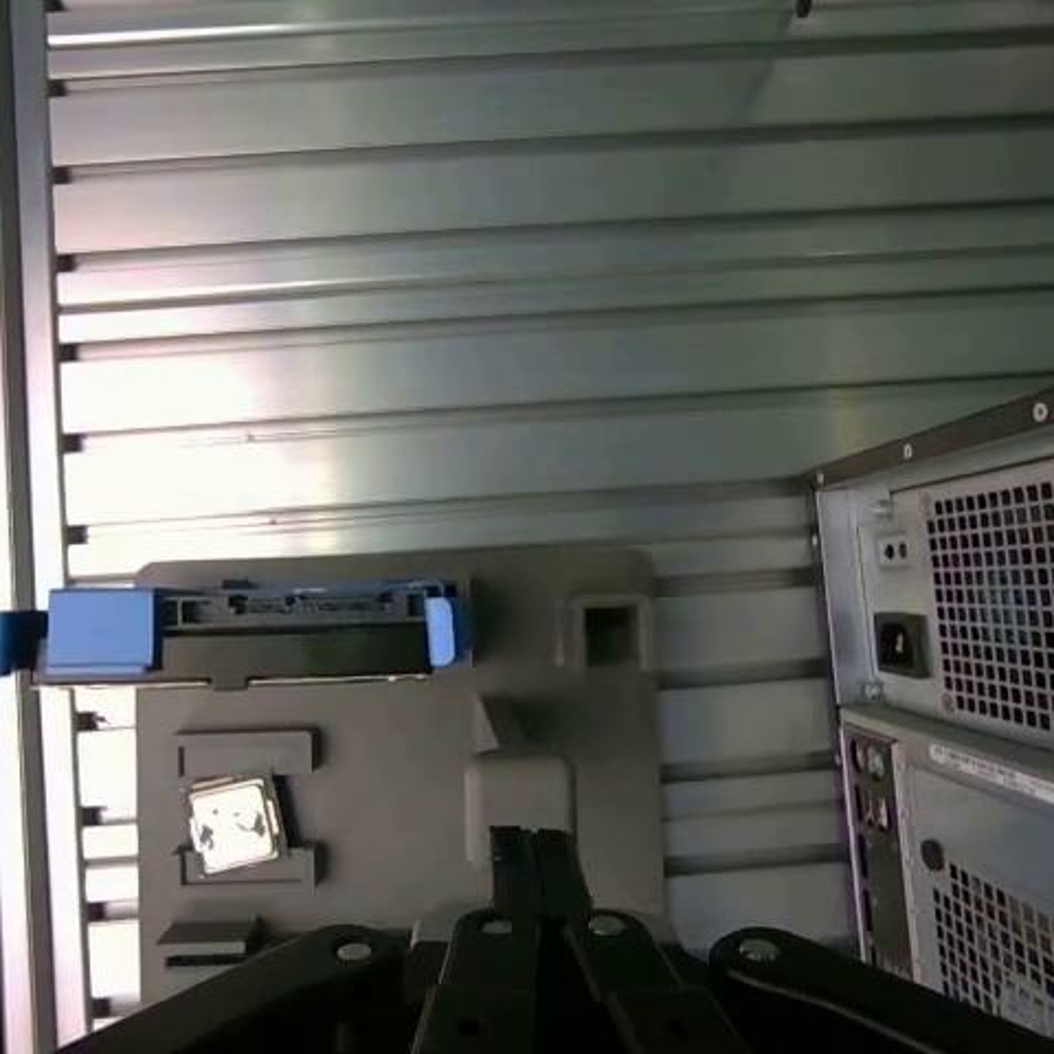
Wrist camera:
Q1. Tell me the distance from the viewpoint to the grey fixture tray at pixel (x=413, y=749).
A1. The distance from the camera to the grey fixture tray at pixel (x=413, y=749) is 36.1 centimeters.

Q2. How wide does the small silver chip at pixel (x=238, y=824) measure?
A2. The span of the small silver chip at pixel (x=238, y=824) from edge to edge is 3.7 centimeters.

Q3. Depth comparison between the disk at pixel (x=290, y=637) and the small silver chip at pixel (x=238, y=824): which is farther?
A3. Out of the disk at pixel (x=290, y=637) and the small silver chip at pixel (x=238, y=824), the one further from the camera is the small silver chip.

